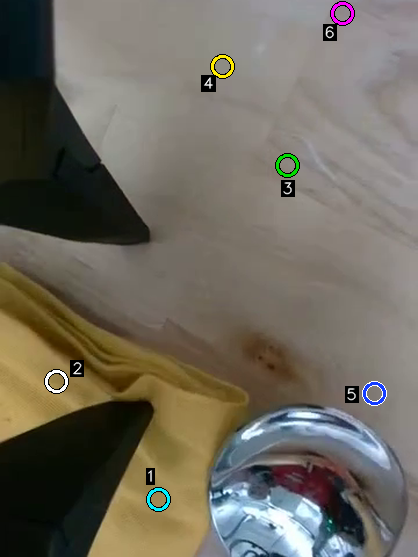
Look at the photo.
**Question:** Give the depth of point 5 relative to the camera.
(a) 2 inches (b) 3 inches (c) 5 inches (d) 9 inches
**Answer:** b

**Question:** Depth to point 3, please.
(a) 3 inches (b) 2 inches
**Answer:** a

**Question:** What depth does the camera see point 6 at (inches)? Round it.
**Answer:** 3 inches

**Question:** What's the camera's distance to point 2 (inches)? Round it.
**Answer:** 4 inches

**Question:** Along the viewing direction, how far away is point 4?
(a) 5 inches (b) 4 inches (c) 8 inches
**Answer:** b

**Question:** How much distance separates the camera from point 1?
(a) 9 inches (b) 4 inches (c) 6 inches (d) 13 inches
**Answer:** b

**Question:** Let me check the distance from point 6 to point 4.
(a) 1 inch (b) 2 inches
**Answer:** a

